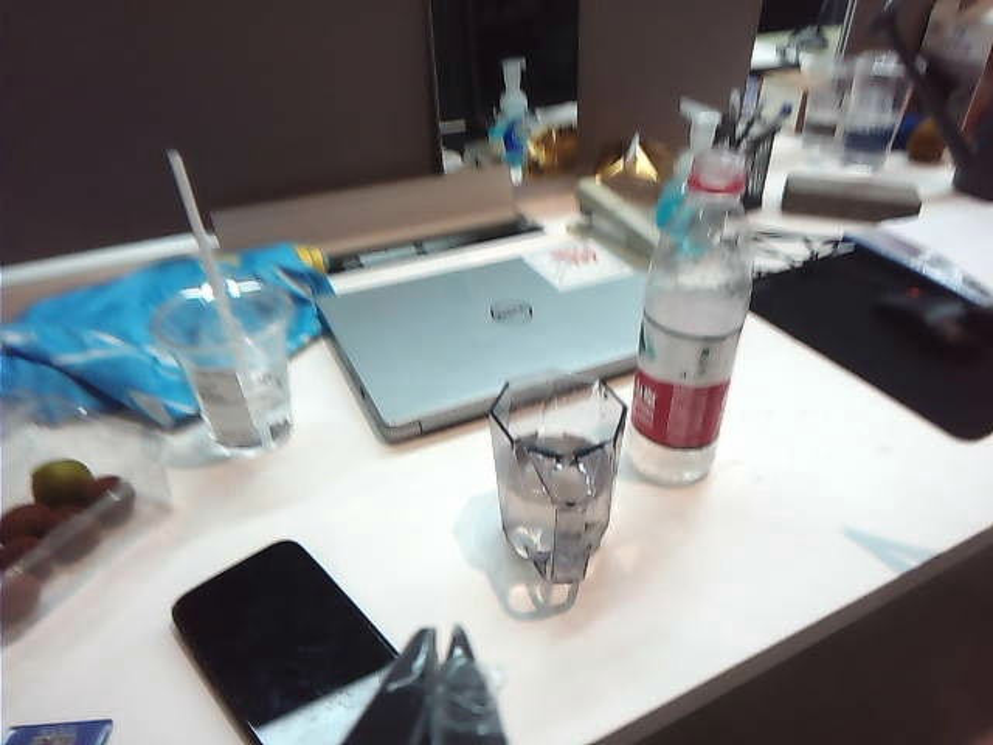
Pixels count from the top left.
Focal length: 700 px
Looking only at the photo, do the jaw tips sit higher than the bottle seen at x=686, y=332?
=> no
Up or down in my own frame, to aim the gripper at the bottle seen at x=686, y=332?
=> down
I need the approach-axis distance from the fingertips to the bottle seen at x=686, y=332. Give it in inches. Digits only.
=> 12.9
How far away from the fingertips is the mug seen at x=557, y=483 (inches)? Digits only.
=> 11.1
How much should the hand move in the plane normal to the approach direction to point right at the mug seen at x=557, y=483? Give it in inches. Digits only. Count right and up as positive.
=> [1.3, -6.0]
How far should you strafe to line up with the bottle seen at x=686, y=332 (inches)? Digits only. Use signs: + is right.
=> 4.5
